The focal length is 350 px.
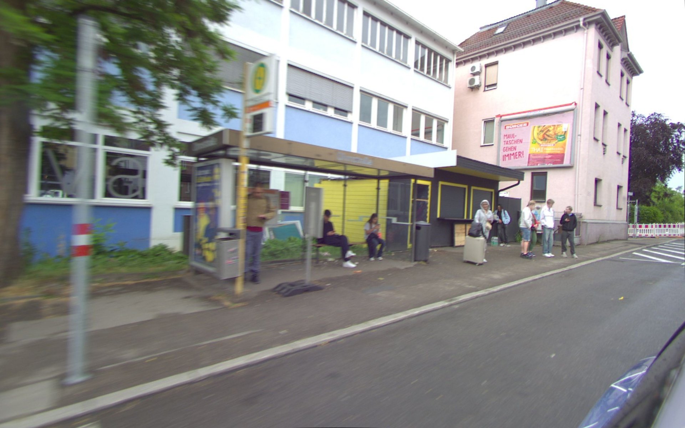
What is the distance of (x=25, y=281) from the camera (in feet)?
16.5

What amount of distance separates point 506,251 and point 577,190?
8.26m

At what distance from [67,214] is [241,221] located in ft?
18.0

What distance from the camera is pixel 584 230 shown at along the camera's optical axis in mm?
16946

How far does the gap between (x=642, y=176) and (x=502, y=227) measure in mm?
26310

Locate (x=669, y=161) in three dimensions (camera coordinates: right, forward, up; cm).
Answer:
(2768, 2957, 391)

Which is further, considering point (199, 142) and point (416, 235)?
point (416, 235)

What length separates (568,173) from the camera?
57.7 ft

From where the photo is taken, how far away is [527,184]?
62.4 feet

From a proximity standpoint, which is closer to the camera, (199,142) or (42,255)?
(199,142)

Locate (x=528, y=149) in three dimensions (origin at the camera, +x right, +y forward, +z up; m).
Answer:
(10.22, 18.95, 3.11)

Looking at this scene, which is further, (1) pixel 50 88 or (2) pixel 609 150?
(2) pixel 609 150

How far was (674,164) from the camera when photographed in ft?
98.0

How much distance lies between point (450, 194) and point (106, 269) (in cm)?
1050

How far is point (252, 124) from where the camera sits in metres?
5.33

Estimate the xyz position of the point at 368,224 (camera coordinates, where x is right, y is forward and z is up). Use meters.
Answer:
(0.84, 9.64, -0.38)

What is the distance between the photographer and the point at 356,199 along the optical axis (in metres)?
11.9

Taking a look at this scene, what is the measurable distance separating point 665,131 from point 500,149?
75.6 ft

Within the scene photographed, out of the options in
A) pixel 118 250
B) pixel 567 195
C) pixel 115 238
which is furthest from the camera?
pixel 567 195

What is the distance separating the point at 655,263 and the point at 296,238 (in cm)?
1124

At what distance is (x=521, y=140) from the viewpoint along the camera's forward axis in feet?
63.2

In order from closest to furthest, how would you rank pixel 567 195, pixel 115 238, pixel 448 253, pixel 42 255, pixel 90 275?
1. pixel 90 275
2. pixel 42 255
3. pixel 115 238
4. pixel 448 253
5. pixel 567 195

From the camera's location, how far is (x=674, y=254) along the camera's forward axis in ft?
45.1
